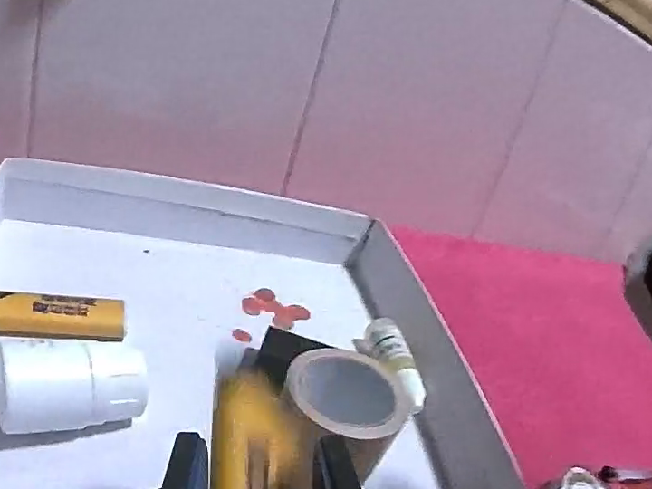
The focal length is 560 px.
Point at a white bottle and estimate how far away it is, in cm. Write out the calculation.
Position in the image: (64, 389)
Edge pixels: (70, 340), (70, 431)
Size in pixels = 431 - 340 = 91 px
Actual size ≈ 3.5 cm
Distance from the camera = focal length × actual size / size in pixels = 560 × 3.5 / 91 = 21.5 cm
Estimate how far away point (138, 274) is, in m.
0.314
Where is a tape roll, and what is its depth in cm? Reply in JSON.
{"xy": [340, 398], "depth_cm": 21.1}
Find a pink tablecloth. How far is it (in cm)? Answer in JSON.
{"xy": [580, 362], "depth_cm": 36.6}
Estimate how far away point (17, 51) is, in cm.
31.0
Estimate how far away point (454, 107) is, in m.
0.402
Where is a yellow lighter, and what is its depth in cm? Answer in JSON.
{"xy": [51, 314], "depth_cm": 25.1}
